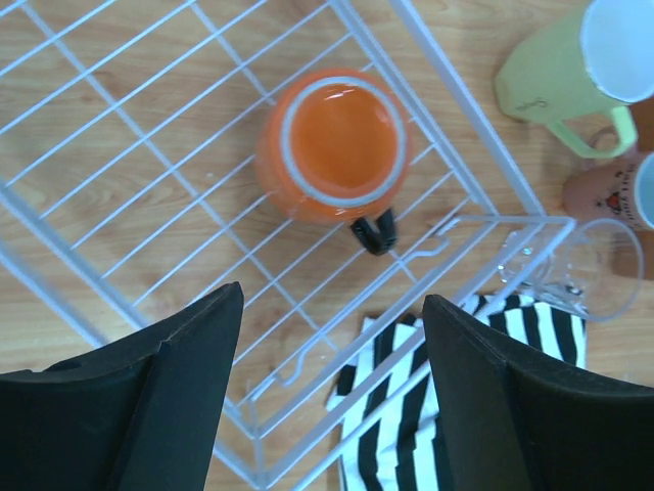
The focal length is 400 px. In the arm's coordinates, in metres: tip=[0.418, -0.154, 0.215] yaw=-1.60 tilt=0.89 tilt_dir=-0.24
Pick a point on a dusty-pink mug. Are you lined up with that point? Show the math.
Dusty-pink mug: pixel (623, 194)
Going straight down, the gripper lands at: (275, 267)
Error right in the picture ≈ 0.283 m
Error up in the picture ≈ 0.069 m
Picture right, in the arm's axes = (cos(yaw), sin(yaw)) = (cos(-1.60), sin(-1.60)) = (-0.029, -1.000)
Picture up, in the arm's axes = (-sin(yaw), cos(yaw)) = (1.000, -0.029)
Move = error right · picture right + error up · picture up = 0.283 · (-0.029, -1.000) + 0.069 · (1.000, -0.029) = (0.061, -0.285) m
Target = tip + move = (0.418, -0.154) + (0.061, -0.285) = (0.479, -0.439) m
Distance to move = √(0.061² + (-0.285)²) = 0.291 m
Lined up (within 0.02 m)? 0.291 ≥ 0.02, so no
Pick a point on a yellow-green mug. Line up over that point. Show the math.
Yellow-green mug: pixel (572, 72)
Going straight down, the gripper lands at: (275, 267)
Error right in the picture ≈ 0.199 m
Error up in the picture ≈ 0.149 m
Picture right, in the arm's axes = (cos(yaw), sin(yaw)) = (cos(-1.60), sin(-1.60)) = (-0.029, -1.000)
Picture up, in the arm's axes = (-sin(yaw), cos(yaw)) = (1.000, -0.029)
Move = error right · picture right + error up · picture up = 0.199 · (-0.029, -1.000) + 0.149 · (1.000, -0.029) = (0.143, -0.203) m
Target = tip + move = (0.418, -0.154) + (0.143, -0.203) = (0.561, -0.357) m
Distance to move = √(0.143² + (-0.203)²) = 0.248 m
Lined up before moving (within 0.02 m)? 0.248 ≥ 0.02, so no
